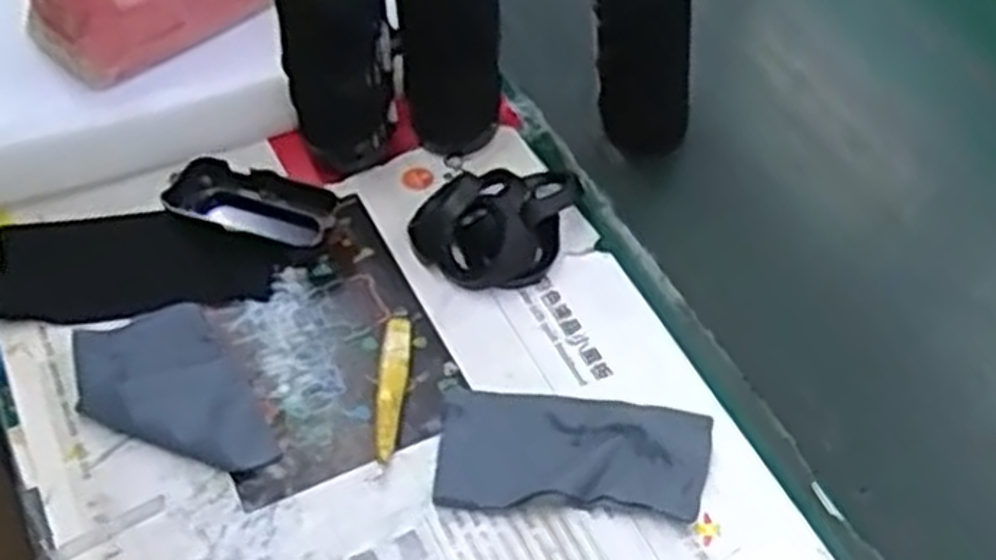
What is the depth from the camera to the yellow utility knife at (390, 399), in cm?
59.9
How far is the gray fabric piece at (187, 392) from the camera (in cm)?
58.7
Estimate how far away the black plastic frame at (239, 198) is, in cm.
66.8
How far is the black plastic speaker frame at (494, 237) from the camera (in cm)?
65.3
